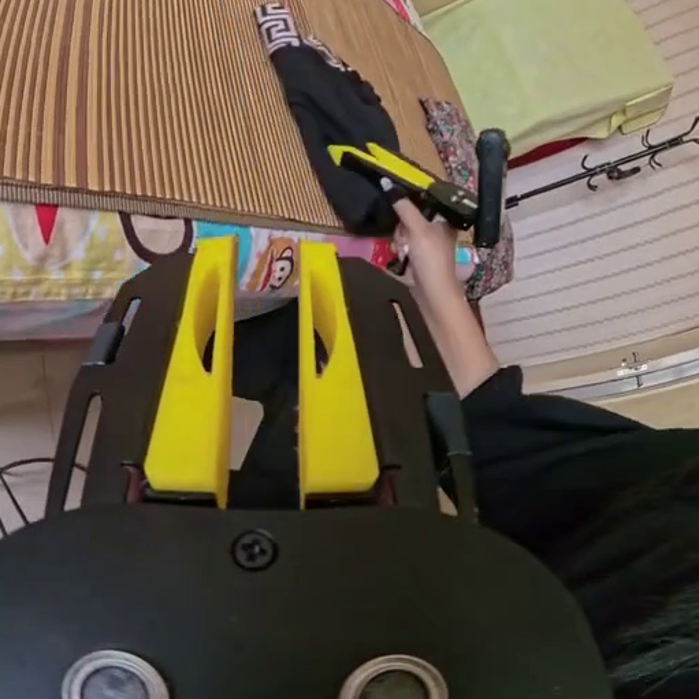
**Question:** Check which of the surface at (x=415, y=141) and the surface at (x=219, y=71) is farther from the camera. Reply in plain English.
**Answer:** the surface at (x=415, y=141)

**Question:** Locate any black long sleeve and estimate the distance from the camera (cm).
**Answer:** (x=324, y=101), 40.4 cm

